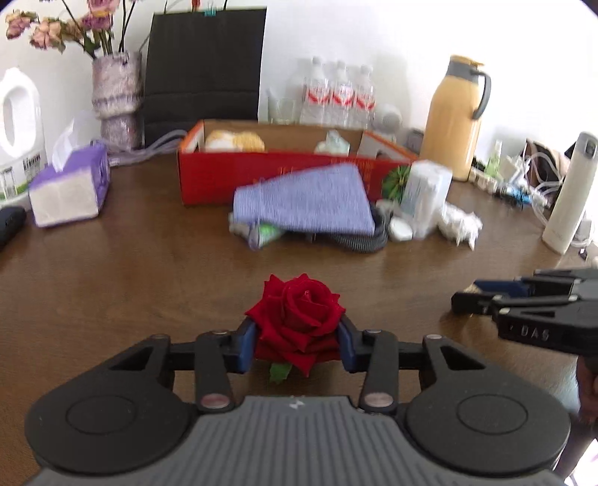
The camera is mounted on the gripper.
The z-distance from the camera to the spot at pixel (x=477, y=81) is 46.9 cm.
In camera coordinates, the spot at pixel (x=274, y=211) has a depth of 26.3 cm.
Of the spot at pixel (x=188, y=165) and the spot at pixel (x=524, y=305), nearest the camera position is the spot at pixel (x=524, y=305).
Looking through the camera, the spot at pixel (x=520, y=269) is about 28.6 cm away.
